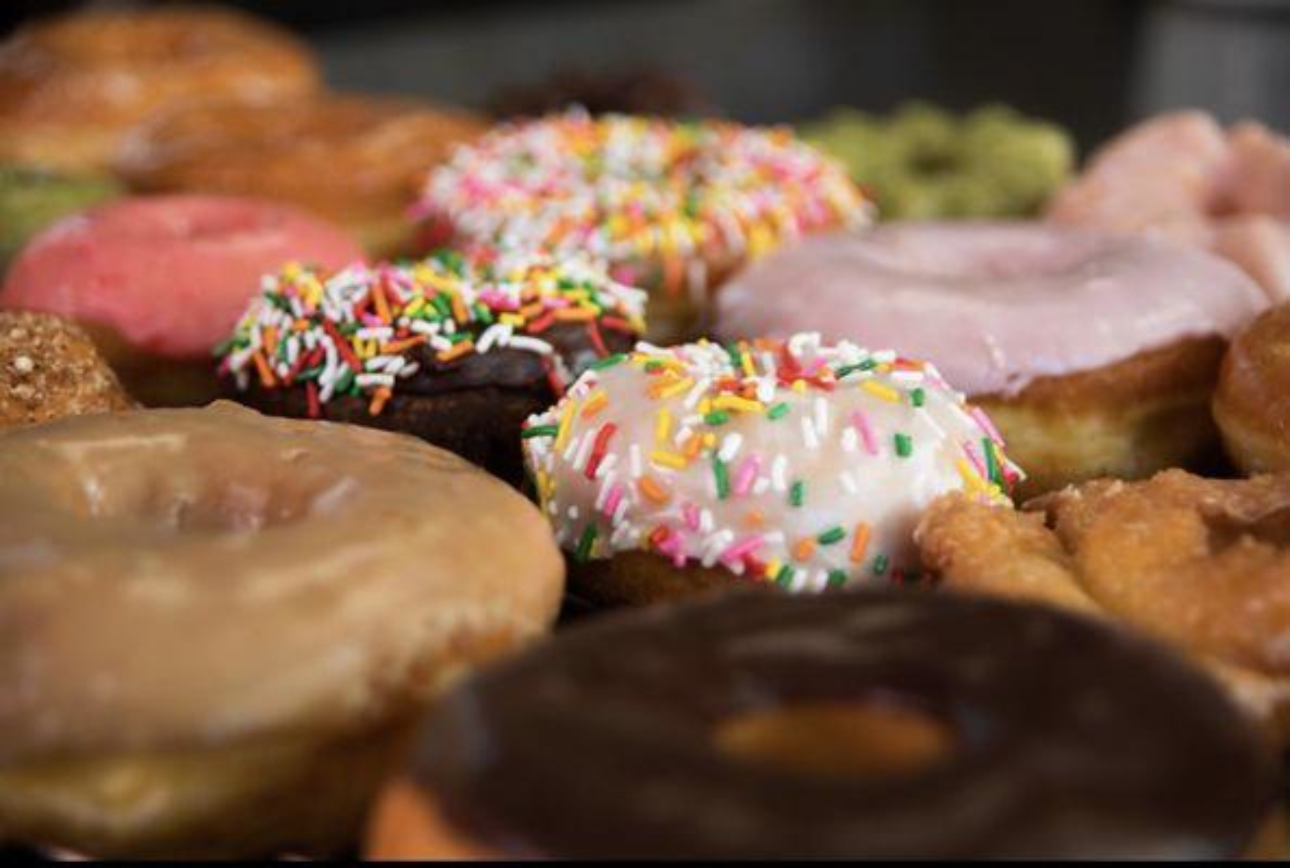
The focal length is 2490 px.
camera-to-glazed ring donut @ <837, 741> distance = 29.6 centimeters
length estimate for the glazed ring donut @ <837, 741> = 9.8 centimeters
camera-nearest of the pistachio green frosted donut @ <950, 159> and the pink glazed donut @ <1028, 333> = the pink glazed donut
